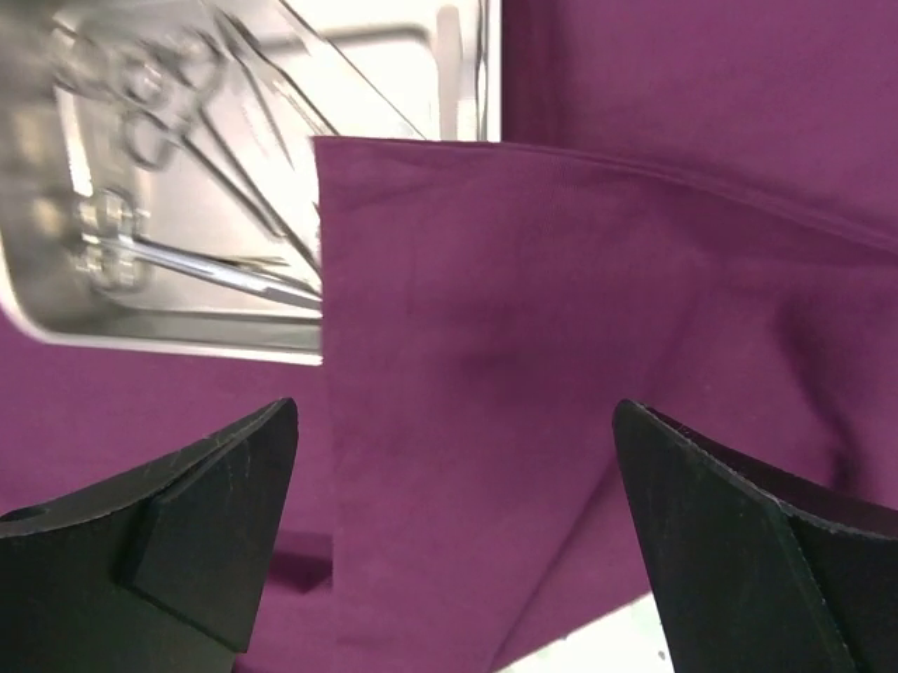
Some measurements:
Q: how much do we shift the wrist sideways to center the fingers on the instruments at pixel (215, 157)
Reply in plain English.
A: Probably 0.109 metres to the left.
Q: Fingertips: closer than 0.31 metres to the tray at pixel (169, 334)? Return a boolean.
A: True
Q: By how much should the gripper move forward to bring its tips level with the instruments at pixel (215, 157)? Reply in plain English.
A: 0.141 metres along the approach axis.
